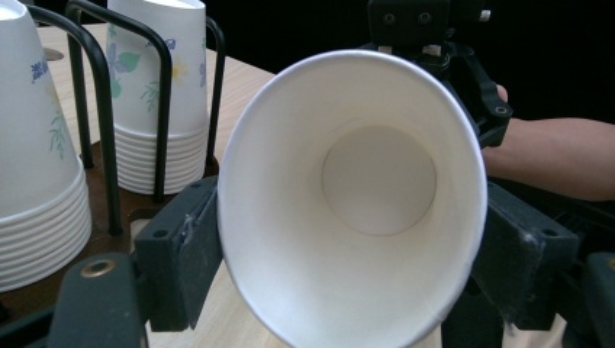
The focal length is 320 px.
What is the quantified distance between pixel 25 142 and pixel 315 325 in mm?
138

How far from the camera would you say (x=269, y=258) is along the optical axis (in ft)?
0.340

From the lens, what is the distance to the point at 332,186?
5.38 inches

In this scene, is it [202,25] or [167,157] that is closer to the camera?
[202,25]

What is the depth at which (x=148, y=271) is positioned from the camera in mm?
67

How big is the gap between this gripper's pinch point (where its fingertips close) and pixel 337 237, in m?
0.024

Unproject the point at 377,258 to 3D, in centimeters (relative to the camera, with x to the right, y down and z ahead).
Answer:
(2.7, 3.2, 12.0)

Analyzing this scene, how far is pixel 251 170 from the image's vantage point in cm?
10.1

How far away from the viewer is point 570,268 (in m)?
0.062

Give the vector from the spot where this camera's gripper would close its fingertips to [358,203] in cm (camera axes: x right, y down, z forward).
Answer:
(1.3, 0.5, 2.3)

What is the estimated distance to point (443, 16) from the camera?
17.2 cm

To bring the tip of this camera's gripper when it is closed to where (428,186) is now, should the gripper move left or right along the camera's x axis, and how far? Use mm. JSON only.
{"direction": "right", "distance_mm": 40}

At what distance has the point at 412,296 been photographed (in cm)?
9.2

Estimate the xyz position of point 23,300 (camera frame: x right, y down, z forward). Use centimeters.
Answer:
(-14.0, 6.2, 15.4)

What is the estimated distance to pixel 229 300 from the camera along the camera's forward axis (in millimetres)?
196

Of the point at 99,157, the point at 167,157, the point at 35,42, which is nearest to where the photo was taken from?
the point at 35,42

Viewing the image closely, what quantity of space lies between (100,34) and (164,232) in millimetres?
549

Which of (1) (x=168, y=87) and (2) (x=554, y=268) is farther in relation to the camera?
(1) (x=168, y=87)

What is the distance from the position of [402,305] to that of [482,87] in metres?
0.127

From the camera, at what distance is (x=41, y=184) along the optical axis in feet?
0.466

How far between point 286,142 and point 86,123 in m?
0.187

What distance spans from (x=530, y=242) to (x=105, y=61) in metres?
0.170

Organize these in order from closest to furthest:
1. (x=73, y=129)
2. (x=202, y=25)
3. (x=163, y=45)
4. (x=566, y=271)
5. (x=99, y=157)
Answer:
(x=566, y=271), (x=163, y=45), (x=202, y=25), (x=99, y=157), (x=73, y=129)

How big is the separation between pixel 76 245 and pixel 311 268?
0.483 feet

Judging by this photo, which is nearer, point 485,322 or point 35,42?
point 35,42

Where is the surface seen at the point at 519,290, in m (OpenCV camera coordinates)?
(0.044, 0.024, 0.065)

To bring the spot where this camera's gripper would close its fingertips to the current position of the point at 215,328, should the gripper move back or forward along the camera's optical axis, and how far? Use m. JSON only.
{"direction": "forward", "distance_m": 0.067}
